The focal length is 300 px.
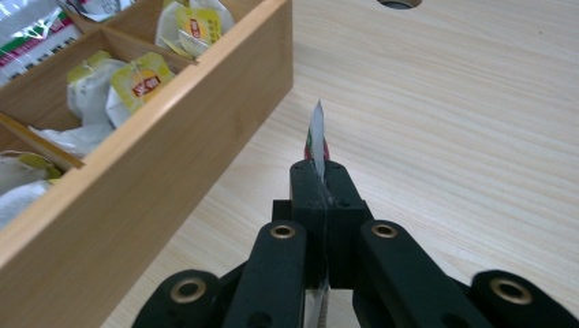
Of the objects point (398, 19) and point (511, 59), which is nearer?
point (511, 59)

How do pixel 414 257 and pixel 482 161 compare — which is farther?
pixel 482 161

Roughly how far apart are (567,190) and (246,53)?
0.699ft

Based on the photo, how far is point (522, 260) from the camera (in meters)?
0.162

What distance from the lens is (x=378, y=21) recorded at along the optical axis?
29.5cm

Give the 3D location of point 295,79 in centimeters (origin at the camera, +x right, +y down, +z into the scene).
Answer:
(0.6, -7.0, 24.9)

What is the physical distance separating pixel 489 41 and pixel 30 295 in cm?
36.4

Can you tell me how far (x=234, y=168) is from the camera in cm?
20.2

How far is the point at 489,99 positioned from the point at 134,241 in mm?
266

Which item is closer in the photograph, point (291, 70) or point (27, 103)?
point (27, 103)

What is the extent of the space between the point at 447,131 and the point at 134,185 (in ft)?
0.671

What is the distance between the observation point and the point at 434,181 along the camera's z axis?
0.193m

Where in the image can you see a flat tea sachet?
[316, 140]

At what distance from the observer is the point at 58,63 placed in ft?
0.509

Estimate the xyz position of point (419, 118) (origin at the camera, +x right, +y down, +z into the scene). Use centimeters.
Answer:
(9.9, -3.4, 22.3)

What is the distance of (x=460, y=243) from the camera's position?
16.9 centimetres

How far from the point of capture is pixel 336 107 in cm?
23.1

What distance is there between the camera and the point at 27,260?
0.102m
